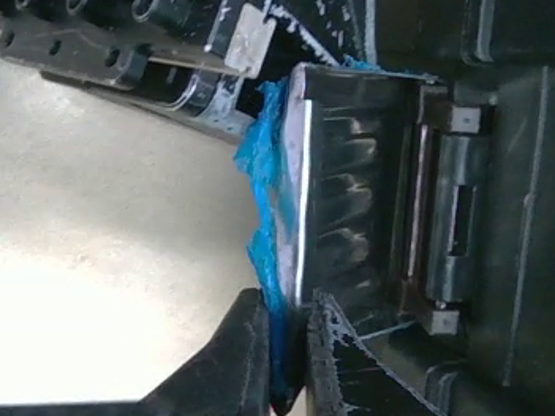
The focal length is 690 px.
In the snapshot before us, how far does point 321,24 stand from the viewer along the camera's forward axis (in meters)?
0.147

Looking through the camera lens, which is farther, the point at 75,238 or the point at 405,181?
the point at 75,238

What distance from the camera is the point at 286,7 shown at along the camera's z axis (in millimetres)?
136

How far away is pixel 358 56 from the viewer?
0.518 ft

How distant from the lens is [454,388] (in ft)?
0.519

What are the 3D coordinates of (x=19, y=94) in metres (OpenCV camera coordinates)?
(-0.078, -0.035, 0.211)

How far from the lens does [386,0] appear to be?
190 millimetres

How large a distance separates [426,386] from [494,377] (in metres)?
0.016

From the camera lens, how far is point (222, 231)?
24.6 cm

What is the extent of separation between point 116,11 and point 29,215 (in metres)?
0.125

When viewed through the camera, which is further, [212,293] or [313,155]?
[212,293]

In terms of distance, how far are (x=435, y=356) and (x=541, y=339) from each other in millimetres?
29

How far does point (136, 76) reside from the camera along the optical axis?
0.360 ft

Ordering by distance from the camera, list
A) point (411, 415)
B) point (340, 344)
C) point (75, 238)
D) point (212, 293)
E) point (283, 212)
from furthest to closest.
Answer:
point (212, 293), point (75, 238), point (283, 212), point (340, 344), point (411, 415)

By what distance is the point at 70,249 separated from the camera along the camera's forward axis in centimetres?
22.7

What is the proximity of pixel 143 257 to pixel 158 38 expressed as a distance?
0.143m

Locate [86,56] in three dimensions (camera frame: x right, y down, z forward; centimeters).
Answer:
(-3.2, -2.6, 11.6)
